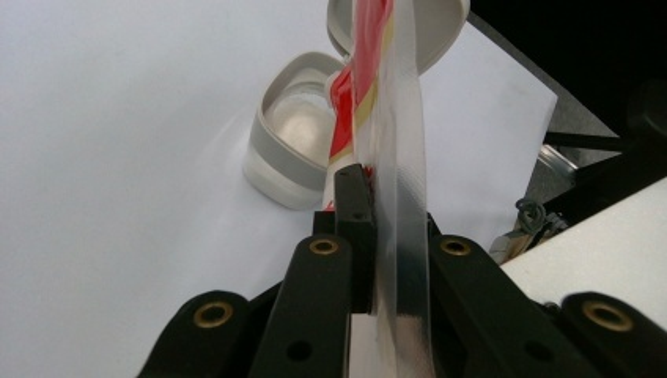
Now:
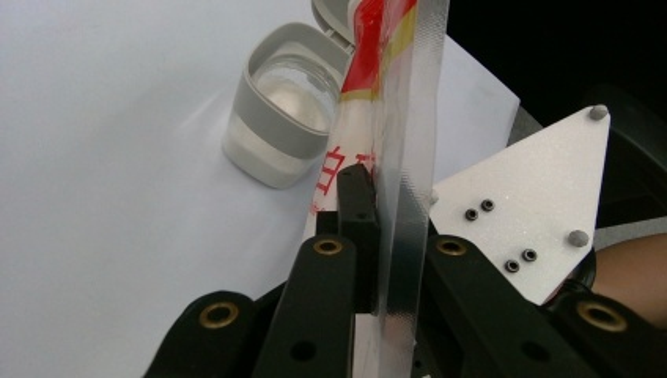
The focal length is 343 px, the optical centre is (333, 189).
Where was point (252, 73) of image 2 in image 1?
[266, 109]
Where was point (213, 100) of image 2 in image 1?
[233, 120]
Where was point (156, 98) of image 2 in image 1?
[178, 122]
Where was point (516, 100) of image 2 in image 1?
[554, 97]
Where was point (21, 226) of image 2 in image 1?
[60, 255]
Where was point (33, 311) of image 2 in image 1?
[74, 335]
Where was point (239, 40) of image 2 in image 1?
[258, 54]
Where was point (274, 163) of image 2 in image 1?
[292, 190]
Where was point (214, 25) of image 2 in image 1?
[233, 41]
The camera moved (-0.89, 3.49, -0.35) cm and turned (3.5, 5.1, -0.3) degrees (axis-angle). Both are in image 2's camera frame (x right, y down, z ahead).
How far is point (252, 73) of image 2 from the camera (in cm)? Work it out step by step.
Same point in image 1: (266, 109)
Lens distortion: small
With the camera's turn undone = (266, 109) rotated by (-3.5, -5.1, 0.3) degrees = (235, 129)
Parallax in y = 129 − 73 = 56 px
Pixels from centre = 129 − 189 = -60 px
Depth = (focal length × move down − pixels from centre × move ahead) / parallax = (343 × 3.49 − (-60) × (-0.35)) / 56 = (1197.07 − 21) / 56 = 1176.07 / 56 = 21.0 cm
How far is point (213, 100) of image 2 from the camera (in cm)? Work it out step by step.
Same point in image 1: (233, 120)
Lens distortion: small
With the camera's turn undone = (233, 120) rotated by (-3.5, -5.1, 0.3) degrees = (200, 139)
Parallax in y = 139 − 100 = 39 px
Pixels from centre = 139 − 189 = -50 px
Depth = (focal length × move down − pixels from centre × move ahead) / parallax = (343 × 3.49 − (-50) × (-0.35)) / 39 = (1197.07 − 17.5) / 39 = 1179.57 / 39 = 30.2 cm
